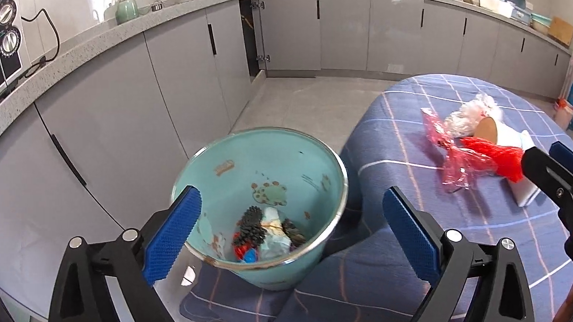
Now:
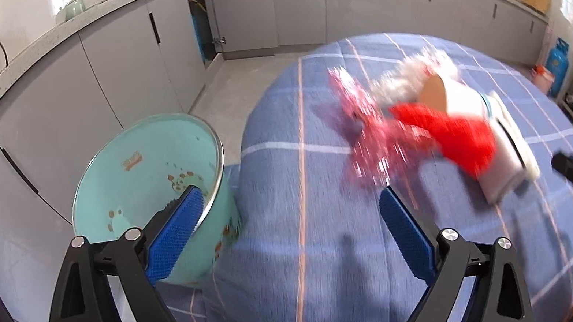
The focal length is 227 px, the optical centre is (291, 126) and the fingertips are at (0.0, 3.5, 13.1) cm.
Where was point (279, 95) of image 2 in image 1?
[379, 123]
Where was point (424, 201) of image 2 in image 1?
[481, 202]
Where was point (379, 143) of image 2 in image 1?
[459, 162]
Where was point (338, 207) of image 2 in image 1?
[436, 205]
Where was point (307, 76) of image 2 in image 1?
[395, 110]
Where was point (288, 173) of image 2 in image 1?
[405, 181]
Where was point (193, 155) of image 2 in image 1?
[287, 167]
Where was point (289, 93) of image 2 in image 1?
[387, 123]
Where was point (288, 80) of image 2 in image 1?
[381, 111]
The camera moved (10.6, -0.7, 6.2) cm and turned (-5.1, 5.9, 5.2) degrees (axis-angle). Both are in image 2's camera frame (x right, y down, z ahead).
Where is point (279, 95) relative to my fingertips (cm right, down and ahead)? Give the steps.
Match in image 1: (379, 123)
Lens distortion: too large to triangulate
Depth ~ 26.0 cm
Right of the camera = (x - centre x) * depth / focal length = (279 - 291) * 26.0 / 227 = -1.4 cm
Down from the camera = (y - centre y) * depth / focal length = (95 - 126) * 26.0 / 227 = -3.6 cm
From the fingertips = (right, down, depth) - fingertips = (-1.4, -3.6, 26.0) - (0.0, 3.5, 13.1) = (-1.4, -7.1, 12.9) cm
If I closed now, would that point be between the fingertips? no
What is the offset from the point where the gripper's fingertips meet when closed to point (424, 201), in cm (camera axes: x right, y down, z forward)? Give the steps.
Match in image 1: (481, 202)
Lens distortion: too large to triangulate
Depth ~ 15.1 cm
Right of the camera ~ 10.6 cm
Down from the camera ~ 6.0 cm
From the fingertips = (right, down, depth) - fingertips = (10.6, 6.0, 15.1) - (0.0, 3.5, 13.1) = (10.6, 2.5, 2.0) cm
If I closed now, would that point be between the fingertips? no
